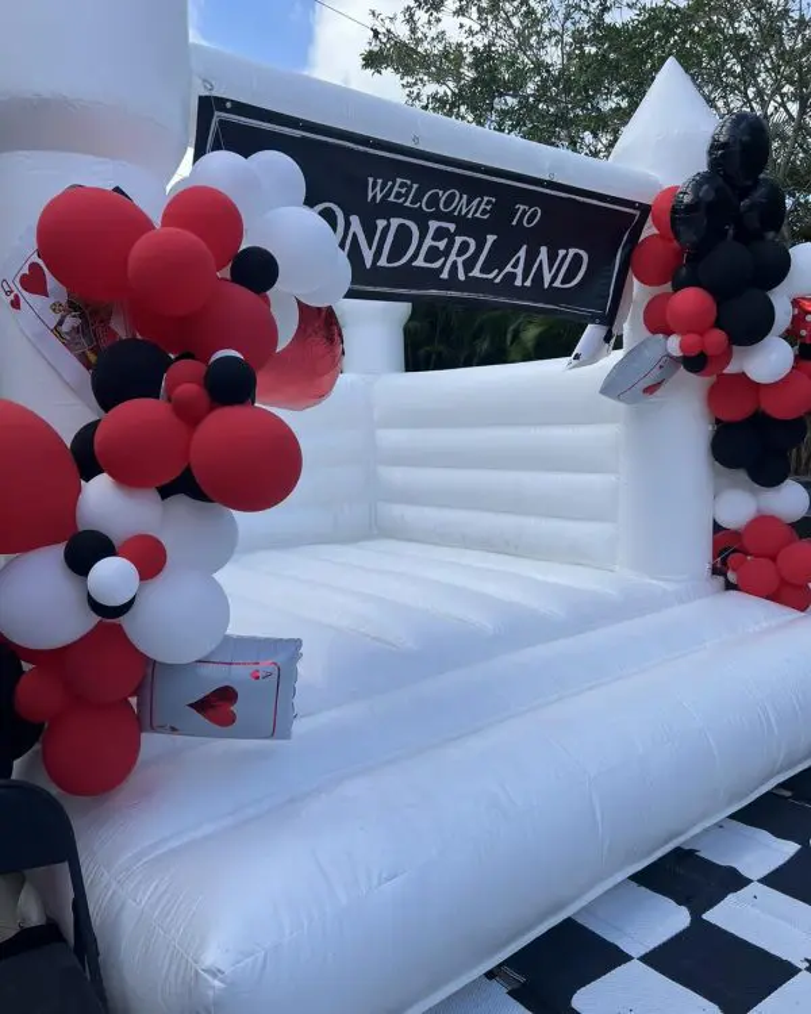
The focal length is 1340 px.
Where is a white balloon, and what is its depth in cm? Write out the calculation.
Location: (179, 615)
Opposite edges: (131, 641), (225, 592)
Size in the image = sqrt((225 - 131)**2 + (641 - 592)**2) = 106 px
Actual size ~ 26.4 cm
Distance from the camera = focal length * actual size / size in the image = 1340 * 26.4 / 106 = 333.7 cm
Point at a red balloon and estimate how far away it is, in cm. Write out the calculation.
Location: (91, 241)
Opposite edges: (84, 187), (97, 302)
Size in the image = sqrt((97 - 84)**2 + (302 - 187)**2) = 116 px
Actual size ~ 28.9 cm
Distance from the camera = focal length * actual size / size in the image = 1340 * 28.9 / 116 = 333.8 cm
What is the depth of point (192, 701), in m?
3.58
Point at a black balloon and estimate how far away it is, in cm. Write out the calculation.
Location: (129, 372)
Opposite edges: (93, 391), (166, 352)
Size in the image = sqrt((166 - 93)**2 + (391 - 352)**2) = 83 px
Actual size ~ 21.1 cm
Distance from the camera = focal length * actual size / size in the image = 1340 * 21.1 / 83 = 340.7 cm
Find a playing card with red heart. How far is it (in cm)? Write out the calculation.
Location: (226, 692)
Opposite edges: (138, 710), (296, 678)
Size in the image = sqrt((296 - 138)**2 + (710 - 678)**2) = 161 px
Actual size ~ 43.4 cm
Distance from the camera = focal length * actual size / size in the image = 1340 * 43.4 / 161 = 361.2 cm
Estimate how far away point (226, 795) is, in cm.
361.6
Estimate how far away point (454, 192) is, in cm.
497.3
